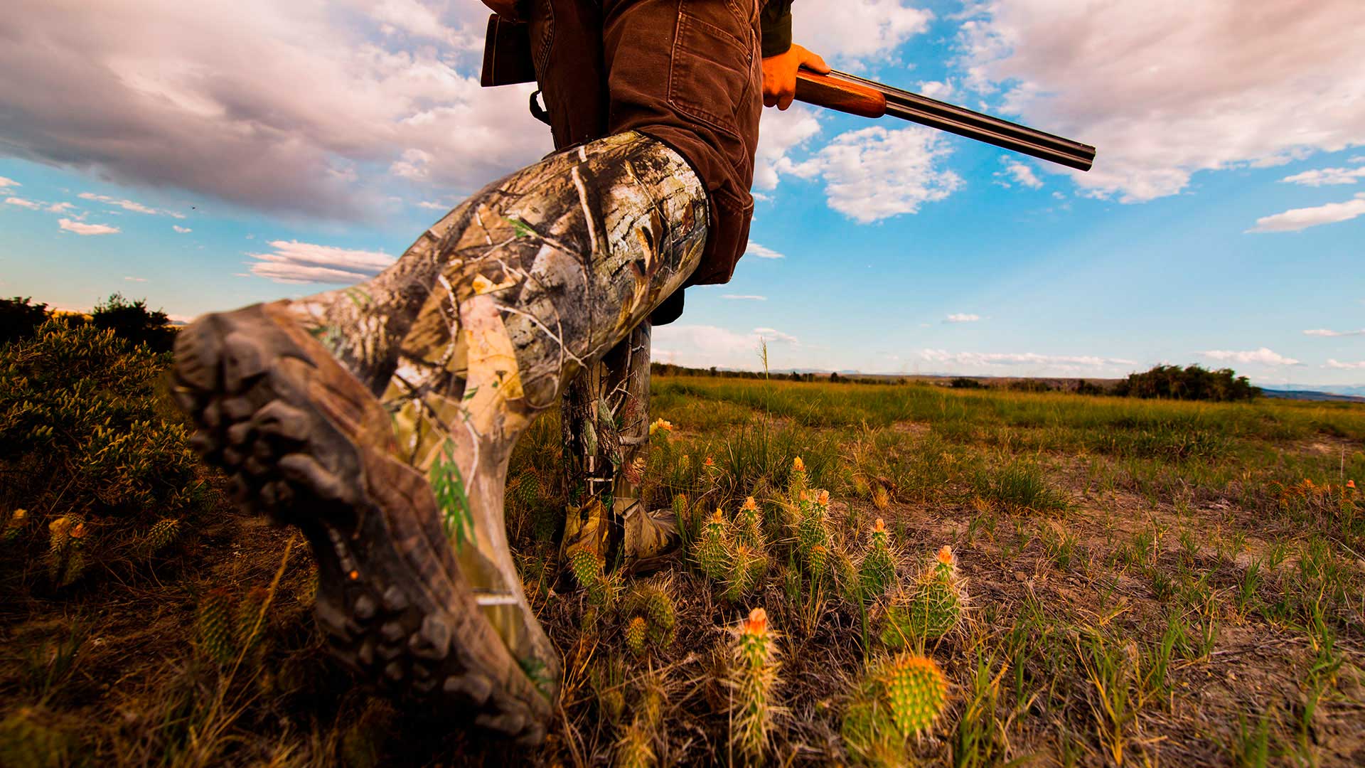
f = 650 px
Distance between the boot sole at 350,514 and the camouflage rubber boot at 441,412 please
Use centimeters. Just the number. 7.1
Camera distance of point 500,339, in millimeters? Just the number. 380
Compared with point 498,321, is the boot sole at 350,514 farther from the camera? No.
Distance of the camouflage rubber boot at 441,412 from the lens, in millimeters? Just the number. 355
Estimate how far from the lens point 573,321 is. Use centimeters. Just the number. 41.2
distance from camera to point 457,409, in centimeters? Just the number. 36.1
